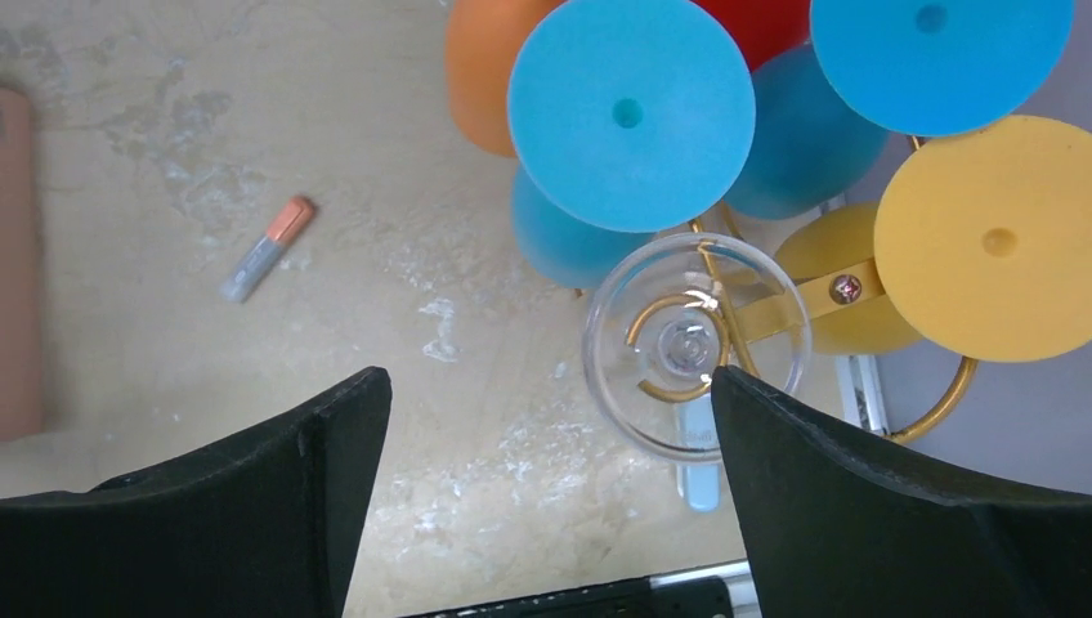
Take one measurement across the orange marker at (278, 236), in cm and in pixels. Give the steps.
Physical size ≈ 12.0 cm
Edges: (228, 299), (307, 201)
Size in pixels = √((307 − 228)² + (299 − 201)²) = 126 px
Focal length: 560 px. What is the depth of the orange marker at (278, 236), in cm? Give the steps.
Distance from the camera = focal length × physical size ÷ size in pixels = 560 × 12.0 ÷ 126 = 53.3 cm
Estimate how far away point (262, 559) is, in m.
0.083
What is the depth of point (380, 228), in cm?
52.0
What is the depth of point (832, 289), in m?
0.175
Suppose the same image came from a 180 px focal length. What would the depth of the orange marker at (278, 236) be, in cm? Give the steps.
Distance from the camera = focal length × physical size ÷ size in pixels = 180 × 12.0 ÷ 126 = 17.1 cm
